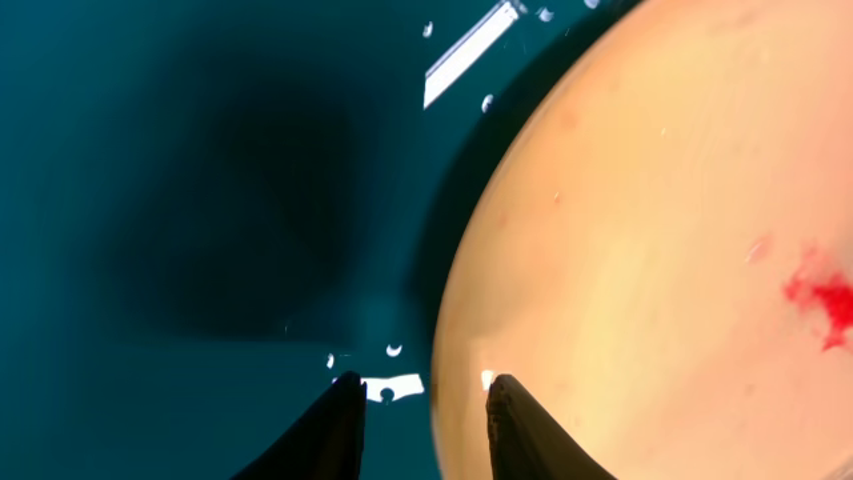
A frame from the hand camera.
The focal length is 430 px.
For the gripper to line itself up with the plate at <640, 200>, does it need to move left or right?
right
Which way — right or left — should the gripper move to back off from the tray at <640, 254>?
left
